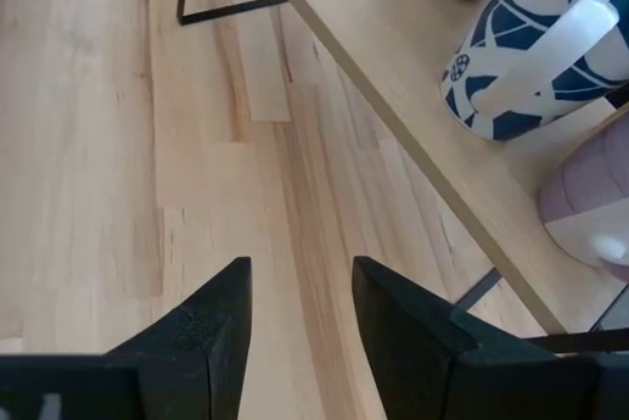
[request] Imagine arms parked at each side of the frame. Which arm, right or left, would need to stretch less to reach the white handle?
[reply] Right.
[request] Sweeping left in the camera image, does the gripper travel away from or toward the white handle?
[reply] Away from.
[request] Suppose I mirror this picture across its horizontal axis. Would the mug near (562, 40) then appear on the left or right?
[reply] Right.
